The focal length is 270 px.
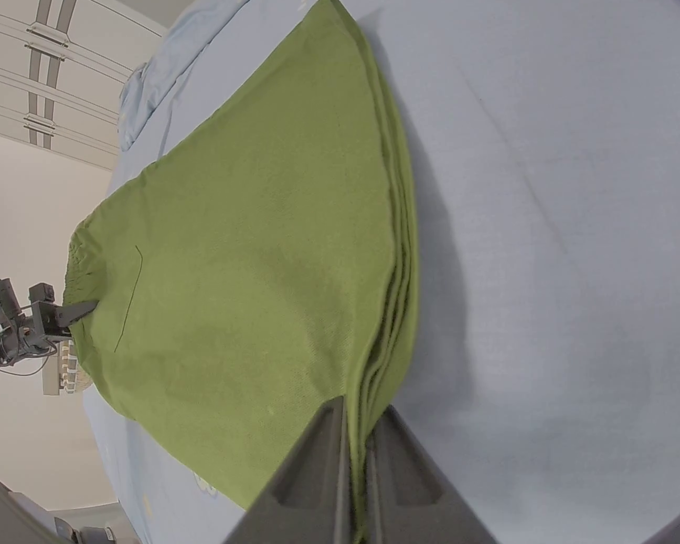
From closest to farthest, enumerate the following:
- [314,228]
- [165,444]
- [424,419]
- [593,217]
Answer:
[593,217] → [424,419] → [314,228] → [165,444]

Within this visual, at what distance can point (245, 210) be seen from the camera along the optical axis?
144mm

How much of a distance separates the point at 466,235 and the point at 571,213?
0.03 meters

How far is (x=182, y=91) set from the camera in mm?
390

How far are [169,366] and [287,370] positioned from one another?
0.356ft

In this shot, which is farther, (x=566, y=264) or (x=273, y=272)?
(x=273, y=272)

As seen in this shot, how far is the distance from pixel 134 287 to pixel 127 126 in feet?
2.59

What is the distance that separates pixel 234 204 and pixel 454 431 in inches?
6.05

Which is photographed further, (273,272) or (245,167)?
(245,167)

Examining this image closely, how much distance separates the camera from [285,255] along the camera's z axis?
0.12 metres

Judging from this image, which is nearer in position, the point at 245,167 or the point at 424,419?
the point at 424,419

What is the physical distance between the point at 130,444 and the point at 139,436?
72 millimetres

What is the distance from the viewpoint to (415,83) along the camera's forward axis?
104 mm

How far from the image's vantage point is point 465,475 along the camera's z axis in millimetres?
70

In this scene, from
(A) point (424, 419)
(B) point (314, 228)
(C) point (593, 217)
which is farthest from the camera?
(B) point (314, 228)

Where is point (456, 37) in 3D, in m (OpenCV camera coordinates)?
(0.053, -0.109, 0.094)

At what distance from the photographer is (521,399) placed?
65 mm

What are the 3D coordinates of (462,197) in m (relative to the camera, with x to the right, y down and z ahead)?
(0.042, -0.025, 0.086)

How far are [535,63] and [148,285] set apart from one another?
293mm

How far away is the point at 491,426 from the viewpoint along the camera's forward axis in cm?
6.9

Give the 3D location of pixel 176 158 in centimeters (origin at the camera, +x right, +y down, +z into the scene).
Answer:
(-14.7, -10.0, 21.1)

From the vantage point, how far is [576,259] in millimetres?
62

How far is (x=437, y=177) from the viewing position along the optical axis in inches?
3.64
